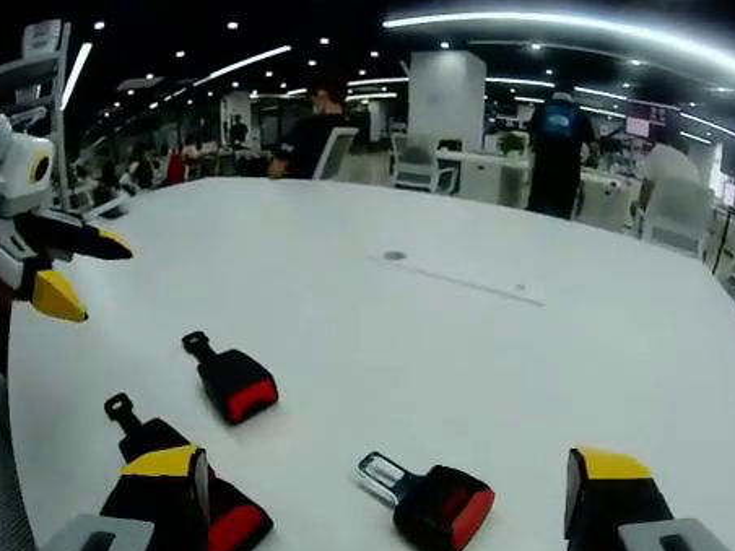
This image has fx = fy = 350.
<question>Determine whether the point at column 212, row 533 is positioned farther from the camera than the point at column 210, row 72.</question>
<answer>No</answer>
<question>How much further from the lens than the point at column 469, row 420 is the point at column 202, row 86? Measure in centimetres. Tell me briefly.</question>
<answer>About 486.8cm.</answer>
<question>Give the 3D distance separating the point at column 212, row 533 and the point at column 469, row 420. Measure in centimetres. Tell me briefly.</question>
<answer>Somewhere around 20.6cm.</answer>
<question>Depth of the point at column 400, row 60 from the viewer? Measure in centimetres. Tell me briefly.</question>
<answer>About 496.6cm.</answer>
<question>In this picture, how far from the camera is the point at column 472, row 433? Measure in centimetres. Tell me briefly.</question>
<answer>Maybe 23.7cm.</answer>
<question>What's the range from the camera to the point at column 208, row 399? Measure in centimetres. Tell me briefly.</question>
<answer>27.0cm.</answer>
